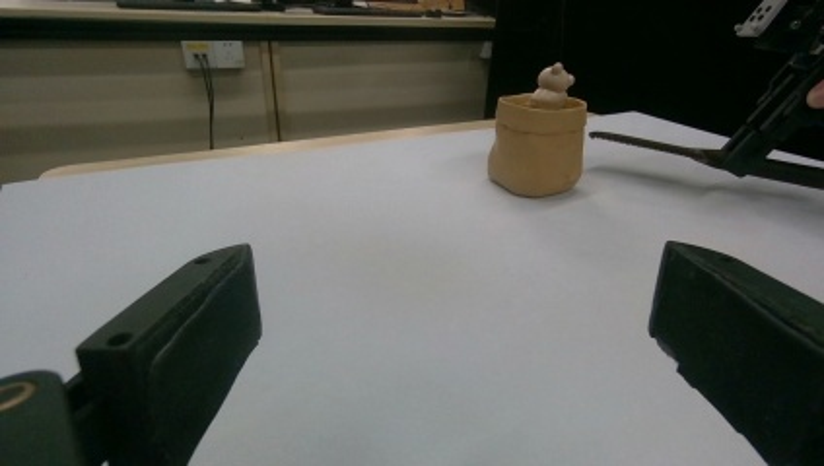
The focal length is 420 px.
width of the cup: 7.5cm
the cup depth: 34.6cm
